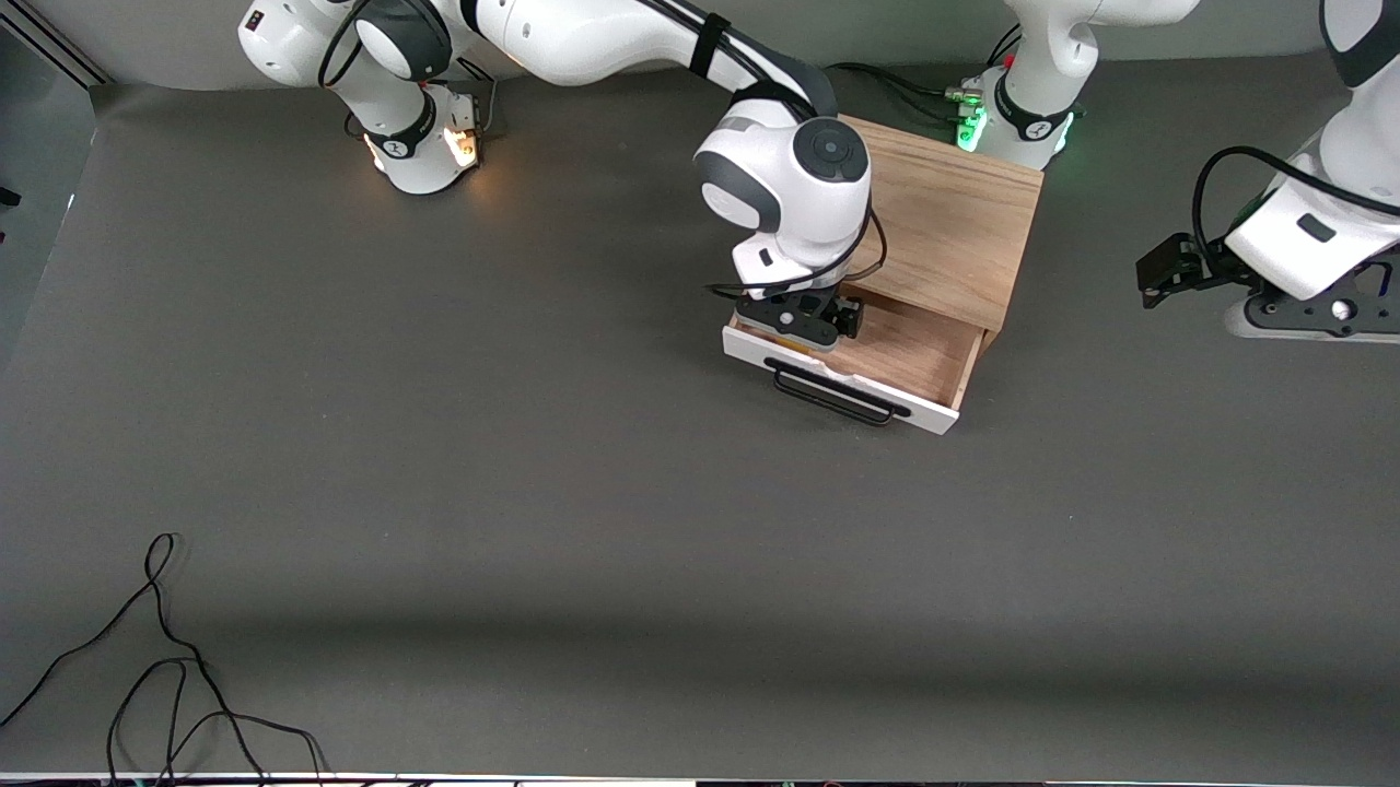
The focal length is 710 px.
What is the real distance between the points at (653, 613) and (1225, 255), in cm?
77.4
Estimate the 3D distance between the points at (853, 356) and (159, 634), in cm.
106.5
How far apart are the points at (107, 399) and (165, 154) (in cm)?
48.9
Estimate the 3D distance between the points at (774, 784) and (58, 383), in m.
1.293
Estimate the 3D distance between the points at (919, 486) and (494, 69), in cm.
107.7
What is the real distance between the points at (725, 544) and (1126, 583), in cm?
55.6
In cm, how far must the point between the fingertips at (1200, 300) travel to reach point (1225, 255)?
11.1
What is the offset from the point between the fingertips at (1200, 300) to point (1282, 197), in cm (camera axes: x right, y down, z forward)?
-8.3, -4.1, -19.3
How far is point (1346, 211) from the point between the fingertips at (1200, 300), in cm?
21.9
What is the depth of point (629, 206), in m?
1.236
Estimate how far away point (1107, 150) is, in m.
1.239
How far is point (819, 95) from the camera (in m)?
0.703
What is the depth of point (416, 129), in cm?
115.1
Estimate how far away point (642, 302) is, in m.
1.175
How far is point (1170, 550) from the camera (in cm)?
99.9
